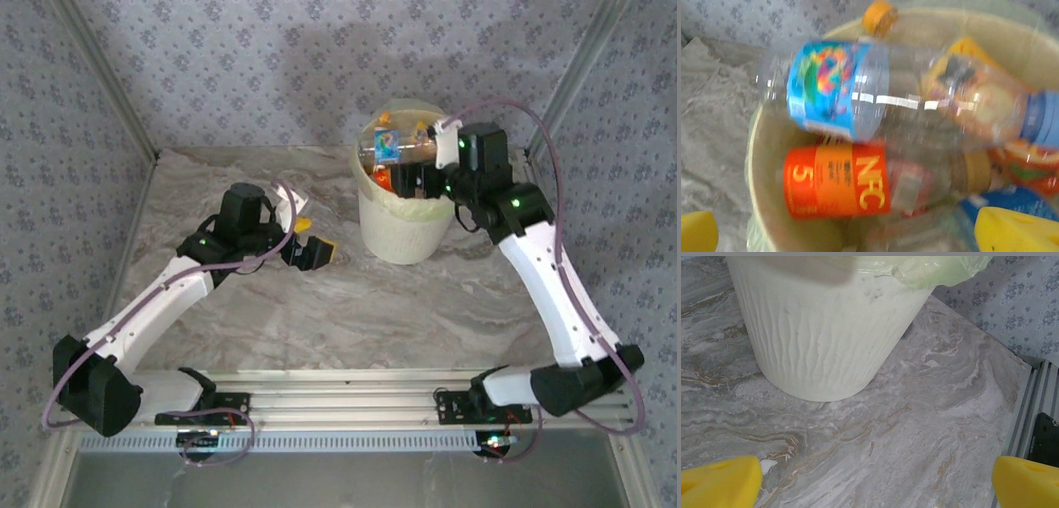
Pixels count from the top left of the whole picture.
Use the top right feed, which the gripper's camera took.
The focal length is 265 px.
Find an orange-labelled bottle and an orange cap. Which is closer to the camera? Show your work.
Orange-labelled bottle: pixel (836, 180), depth ≈ 18.7 cm
Orange cap: pixel (880, 17), depth ≈ 22.5 cm
Compare the depths: 18.7 < 22.5
Closer to the camera: orange-labelled bottle
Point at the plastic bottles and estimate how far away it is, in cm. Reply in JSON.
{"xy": [911, 230], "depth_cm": 18.8}
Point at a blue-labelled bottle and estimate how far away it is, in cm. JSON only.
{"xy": [832, 92], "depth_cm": 16.4}
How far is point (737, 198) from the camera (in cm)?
49.0
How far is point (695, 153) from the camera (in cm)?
55.8
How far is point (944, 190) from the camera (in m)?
0.200
